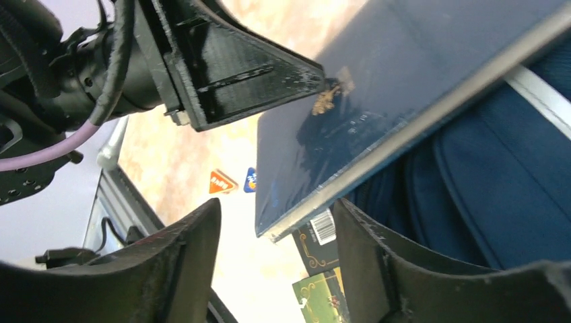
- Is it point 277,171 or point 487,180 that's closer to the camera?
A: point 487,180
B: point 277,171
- A
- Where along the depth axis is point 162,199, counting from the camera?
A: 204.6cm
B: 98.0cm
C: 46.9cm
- C
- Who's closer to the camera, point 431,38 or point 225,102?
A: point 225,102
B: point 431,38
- B
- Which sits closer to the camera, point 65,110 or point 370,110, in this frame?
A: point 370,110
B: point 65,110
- A
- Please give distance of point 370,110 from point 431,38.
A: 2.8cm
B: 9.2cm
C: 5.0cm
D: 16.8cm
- C
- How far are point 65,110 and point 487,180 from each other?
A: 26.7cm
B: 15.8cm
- A
